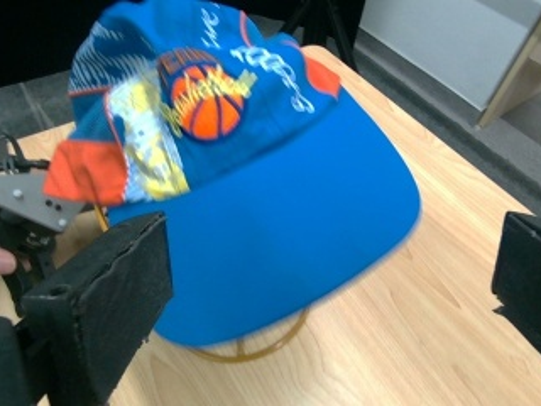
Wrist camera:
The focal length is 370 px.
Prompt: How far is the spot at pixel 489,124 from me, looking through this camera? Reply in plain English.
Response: The camera is 1468 mm from the spot at pixel 489,124.

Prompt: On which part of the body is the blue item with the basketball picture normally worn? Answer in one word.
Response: Head

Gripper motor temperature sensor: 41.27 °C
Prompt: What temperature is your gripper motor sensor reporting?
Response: It reads 41.27 °C.

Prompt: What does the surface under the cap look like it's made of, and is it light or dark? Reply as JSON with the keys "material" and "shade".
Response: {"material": "wood", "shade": "light"}

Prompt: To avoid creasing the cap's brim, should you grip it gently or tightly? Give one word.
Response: Gently

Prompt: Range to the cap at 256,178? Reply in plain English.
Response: Roughly 166 mm from the viewpoint.

